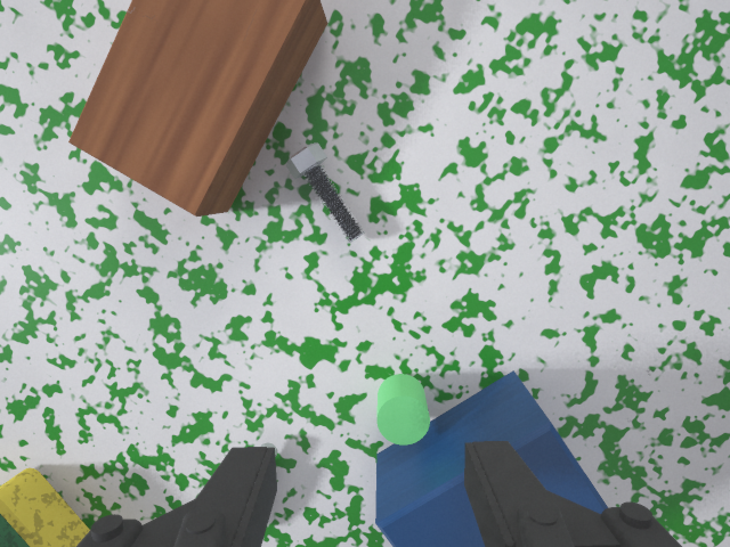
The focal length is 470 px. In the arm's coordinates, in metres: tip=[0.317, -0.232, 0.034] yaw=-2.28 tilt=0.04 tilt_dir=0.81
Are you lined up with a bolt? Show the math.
Bolt: pixel (323, 186)
Going straight down, the gripper lands at: (373, 389)
Error right in the image ≈ -0.012 m
Error up in the image ≈ 0.062 m
Image right, in the arm's axes = (cos(yaw), sin(yaw)) = (cos(-2.28), sin(-2.28)) = (-0.651, -0.759)
Image up, in the arm's axes = (-sin(yaw), cos(yaw)) = (0.759, -0.651)
Move = error right × image right + error up × image up = -0.012 × (-0.651, -0.759) + 0.062 × (0.759, -0.651) = (0.055, -0.031) m
Goal = tip + move = (0.317, -0.232) + (0.055, -0.031) = (0.372, -0.263) m
Length of the move = √(0.055² + (-0.031)²) = 0.063 m
Lined up (within 0.02 m)? 0.063 ≥ 0.02, so no
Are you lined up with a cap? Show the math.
Cap: pixel (402, 409)
Going straight down, the gripper lands at: (373, 389)
Error right in the image ≈ 0.008 m
Error up in the image ≈ 0.002 m
Image right, in the arm's axes = (cos(yaw), sin(yaw)) = (cos(-2.28), sin(-2.28)) = (-0.651, -0.759)
Image up, in the arm's axes = (-sin(yaw), cos(yaw)) = (0.759, -0.651)
Move = error right × image right + error up × image up = 0.008 × (-0.651, -0.759) + 0.002 × (0.759, -0.651) = (-0.004, -0.007) m
Goal = tip + move = (0.317, -0.232) + (-0.004, -0.007) = (0.313, -0.239) m
Length of the move = √((-0.004)² + (-0.007)²) = 0.008 m
Lined up (within 0.02 m)? 0.008 < 0.02, so yes
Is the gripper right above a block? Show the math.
Block: pixel (435, 467)
Going straight down, the gripper lands at: (373, 389)
Error right in the image ≈ 0.017 m
Error up in the image ≈ -0.011 m
Image right, in the arm's axes = (cos(yaw), sin(yaw)) = (cos(-2.28), sin(-2.28)) = (-0.651, -0.759)
Image up, in the arm's axes = (-sin(yaw), cos(yaw)) = (0.759, -0.651)
Move = error right × image right + error up × image up = 0.017 × (-0.651, -0.759) + (-0.011) × (0.759, -0.651) = (-0.019, -0.006) m
Goal = tip + move = (0.317, -0.232) + (-0.019, -0.006) = (0.298, -0.238) m
Length of the move = √((-0.019)² + (-0.006)²) = 0.01992 m
Lined up (within 0.02 m)? 0.01992 < 0.02, so yes
